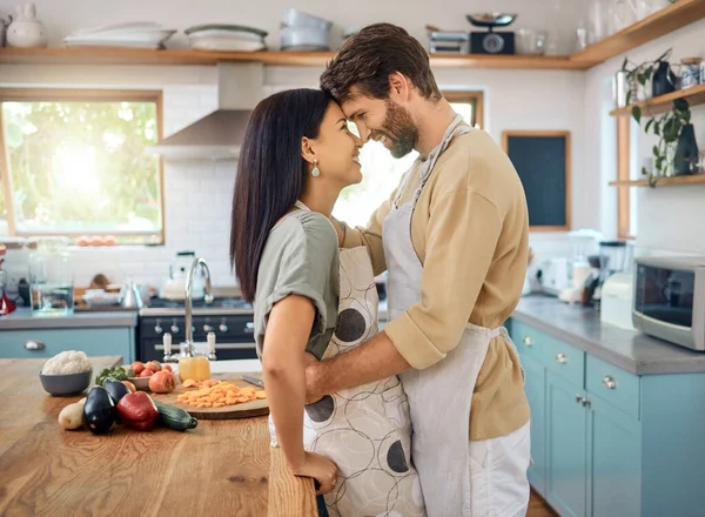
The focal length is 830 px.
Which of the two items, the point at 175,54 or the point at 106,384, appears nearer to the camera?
the point at 106,384

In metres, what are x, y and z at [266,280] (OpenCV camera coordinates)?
(-0.18, 0.04, 1.71)

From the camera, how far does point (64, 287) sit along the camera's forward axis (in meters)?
4.66

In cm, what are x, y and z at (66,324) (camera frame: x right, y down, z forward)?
(-155, 36, 447)

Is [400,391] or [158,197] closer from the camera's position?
[400,391]

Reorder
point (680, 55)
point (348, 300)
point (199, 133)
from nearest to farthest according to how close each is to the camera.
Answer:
point (348, 300) → point (680, 55) → point (199, 133)

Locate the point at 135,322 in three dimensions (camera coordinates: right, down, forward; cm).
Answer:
(-119, 35, 452)

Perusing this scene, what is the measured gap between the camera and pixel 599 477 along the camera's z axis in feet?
11.2

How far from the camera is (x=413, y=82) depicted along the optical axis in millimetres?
1994

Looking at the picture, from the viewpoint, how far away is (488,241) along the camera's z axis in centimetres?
177

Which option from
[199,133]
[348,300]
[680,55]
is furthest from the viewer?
[199,133]

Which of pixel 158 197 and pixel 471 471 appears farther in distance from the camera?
pixel 158 197

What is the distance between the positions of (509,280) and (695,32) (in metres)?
2.59

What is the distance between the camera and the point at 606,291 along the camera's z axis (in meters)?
3.88

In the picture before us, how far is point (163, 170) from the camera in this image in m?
5.20

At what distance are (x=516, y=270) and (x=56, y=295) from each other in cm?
342

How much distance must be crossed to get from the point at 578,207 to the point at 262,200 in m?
3.95

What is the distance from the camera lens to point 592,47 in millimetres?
4691

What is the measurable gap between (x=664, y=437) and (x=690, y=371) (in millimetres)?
260

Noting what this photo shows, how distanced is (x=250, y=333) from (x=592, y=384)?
6.37 feet

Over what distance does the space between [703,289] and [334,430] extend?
1.81 meters

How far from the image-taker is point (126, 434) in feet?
7.09

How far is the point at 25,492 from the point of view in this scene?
5.60 ft
